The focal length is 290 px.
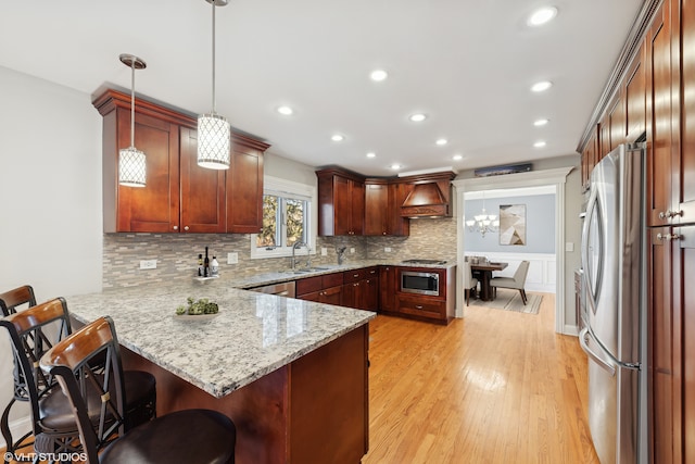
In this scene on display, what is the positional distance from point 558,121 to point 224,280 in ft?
11.8

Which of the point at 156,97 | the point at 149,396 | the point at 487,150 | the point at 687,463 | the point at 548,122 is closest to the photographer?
the point at 687,463

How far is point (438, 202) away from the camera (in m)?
4.59

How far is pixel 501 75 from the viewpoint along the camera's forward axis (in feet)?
6.36

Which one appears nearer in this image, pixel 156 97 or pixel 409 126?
pixel 156 97

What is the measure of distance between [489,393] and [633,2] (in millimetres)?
2635

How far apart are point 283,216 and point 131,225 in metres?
2.04

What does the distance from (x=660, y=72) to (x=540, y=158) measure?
3.09 metres

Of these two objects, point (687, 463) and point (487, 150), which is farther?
point (487, 150)

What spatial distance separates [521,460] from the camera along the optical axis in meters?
1.72

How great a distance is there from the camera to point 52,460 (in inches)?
44.8

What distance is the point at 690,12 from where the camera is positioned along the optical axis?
0.99m

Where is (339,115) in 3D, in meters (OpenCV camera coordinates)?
(-0.07, -1.03, 2.61)

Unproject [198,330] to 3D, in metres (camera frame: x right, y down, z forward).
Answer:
(-0.70, 0.46, 1.38)

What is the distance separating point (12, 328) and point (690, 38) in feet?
8.61

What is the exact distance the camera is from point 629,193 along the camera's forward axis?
1.31m

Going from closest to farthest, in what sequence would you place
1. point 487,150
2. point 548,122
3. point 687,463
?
1. point 687,463
2. point 548,122
3. point 487,150

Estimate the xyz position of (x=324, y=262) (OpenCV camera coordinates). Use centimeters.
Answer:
(-37, 48, 465)

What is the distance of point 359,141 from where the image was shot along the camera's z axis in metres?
3.32

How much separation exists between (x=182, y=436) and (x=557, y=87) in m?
2.91

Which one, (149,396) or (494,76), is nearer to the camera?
(149,396)

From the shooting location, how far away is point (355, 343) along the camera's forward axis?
1.58 meters

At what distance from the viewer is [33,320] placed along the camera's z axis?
124 centimetres
